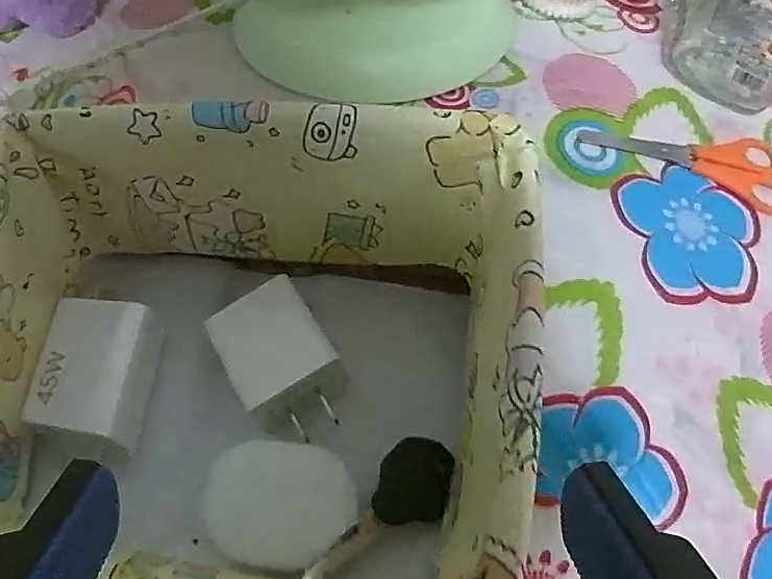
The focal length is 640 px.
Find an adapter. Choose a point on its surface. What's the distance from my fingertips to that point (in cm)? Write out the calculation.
Where the fingertips would meet: at (342, 475), depth ≈ 12.9 cm
Adapter: at (276, 357), depth ≈ 23.1 cm
Forward = object depth - fingertip depth = 23.1 - 12.9 = 10.2 cm
Right of the fingertips ≈ -2.3 cm
Down from the fingertips ≈ -1.5 cm
Distance = √(forward² + right² + down²) = √(10.2² + (-2.3)² + (-1.5)²) = 10.6 cm
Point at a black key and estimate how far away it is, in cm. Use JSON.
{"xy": [412, 487], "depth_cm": 21.7}
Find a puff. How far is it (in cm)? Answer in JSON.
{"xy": [281, 508], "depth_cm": 21.0}
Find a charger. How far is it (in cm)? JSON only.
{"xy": [94, 383], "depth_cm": 23.0}
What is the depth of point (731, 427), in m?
0.24
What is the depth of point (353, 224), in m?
0.24
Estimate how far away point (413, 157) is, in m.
0.21
